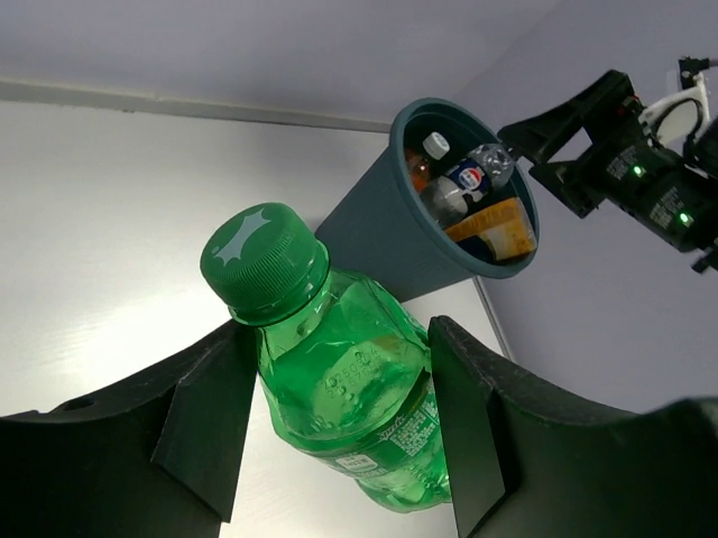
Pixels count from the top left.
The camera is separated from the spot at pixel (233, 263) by 11.4 centimetres.
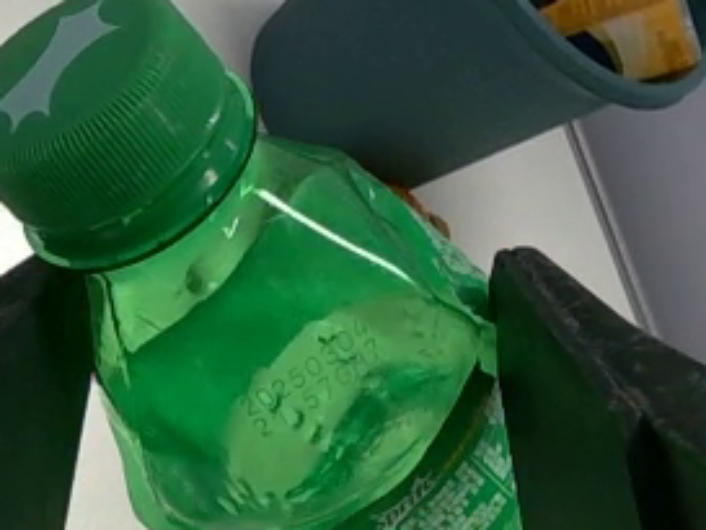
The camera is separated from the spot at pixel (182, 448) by 13.3 centimetres.
